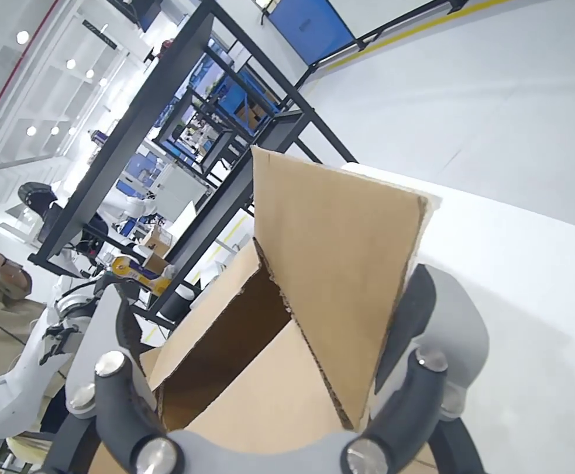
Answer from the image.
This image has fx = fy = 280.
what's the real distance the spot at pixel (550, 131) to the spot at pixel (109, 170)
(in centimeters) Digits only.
153.7
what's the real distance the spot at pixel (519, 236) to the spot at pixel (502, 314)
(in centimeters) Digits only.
9.0
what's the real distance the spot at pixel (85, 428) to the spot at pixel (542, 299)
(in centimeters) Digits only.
33.5
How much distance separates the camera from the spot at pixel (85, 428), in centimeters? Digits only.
6.7
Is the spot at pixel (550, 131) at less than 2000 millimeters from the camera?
Yes.
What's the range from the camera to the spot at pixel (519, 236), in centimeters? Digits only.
29.6
